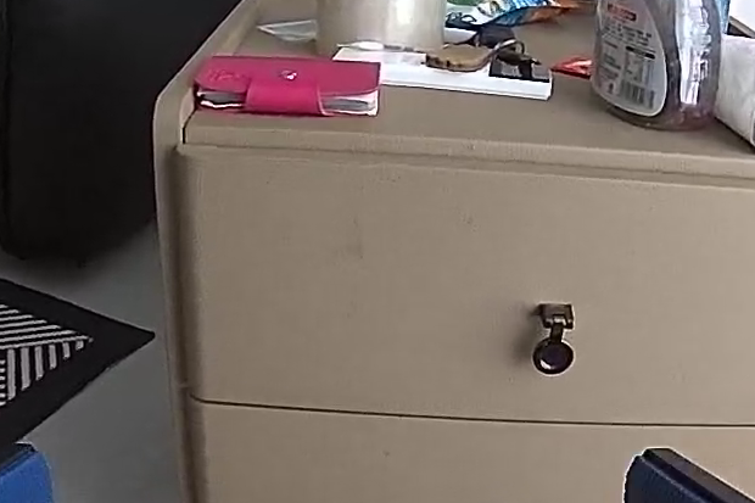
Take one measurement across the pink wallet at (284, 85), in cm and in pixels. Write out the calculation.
Actual span ≈ 10.2 cm
Edge pixels: (194, 82), (379, 89)
Span in the image = sqrt((379 - 194)^2 + (89 - 82)^2) = 185 px
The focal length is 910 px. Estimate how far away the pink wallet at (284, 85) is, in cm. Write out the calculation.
Distance = focal length * actual span / span in the image = 910 * 10.2 / 185 = 50.2 cm
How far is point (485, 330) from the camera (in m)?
0.498
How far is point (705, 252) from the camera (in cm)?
47.0
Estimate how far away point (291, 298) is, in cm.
50.0
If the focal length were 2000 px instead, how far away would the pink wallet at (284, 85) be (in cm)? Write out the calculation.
Distance = focal length * actual span / span in the image = 2000 * 10.2 / 185 = 110.3 cm
